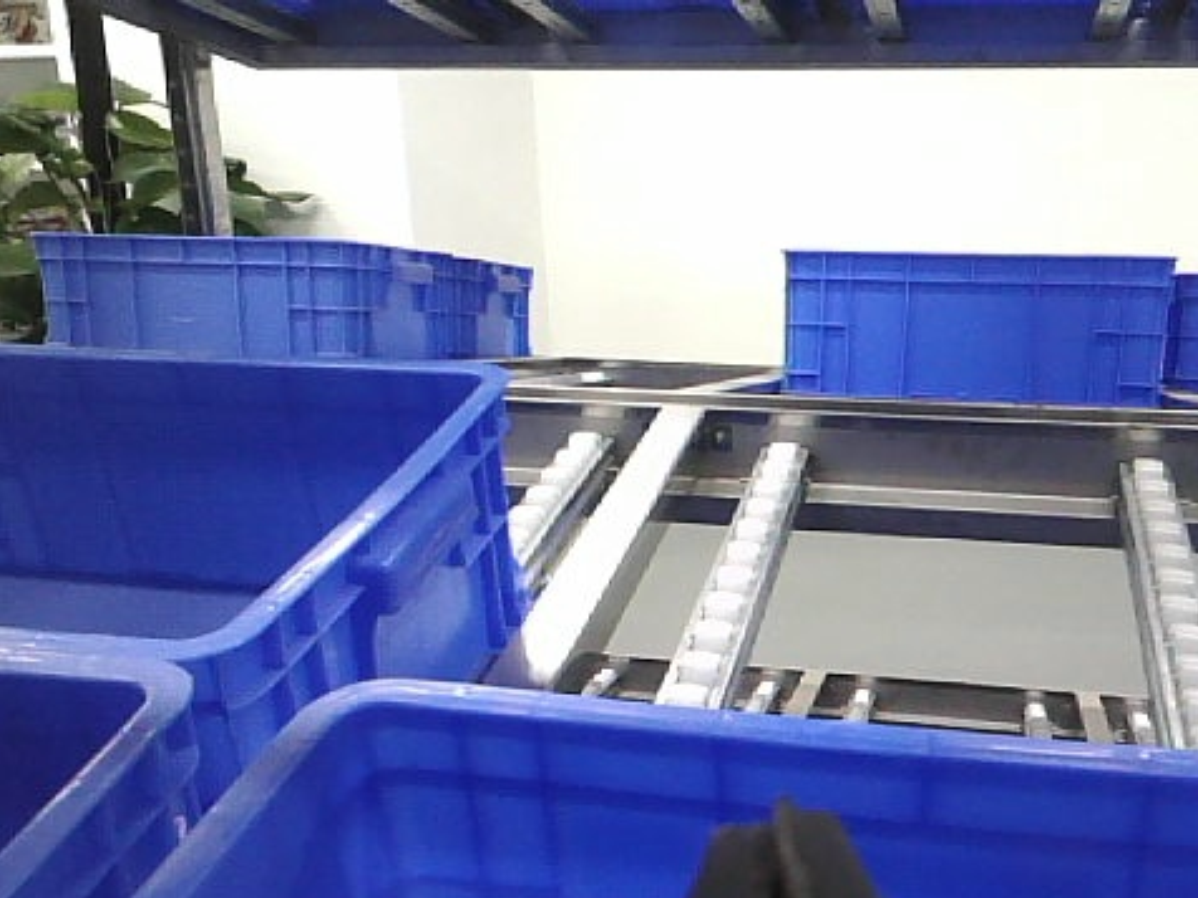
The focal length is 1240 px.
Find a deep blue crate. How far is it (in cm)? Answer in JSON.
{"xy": [987, 328], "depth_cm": 142.7}
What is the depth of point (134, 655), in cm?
46.5
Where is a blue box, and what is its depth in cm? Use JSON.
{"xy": [283, 529], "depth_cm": 81.2}
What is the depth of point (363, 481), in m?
0.782
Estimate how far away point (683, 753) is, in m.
0.422
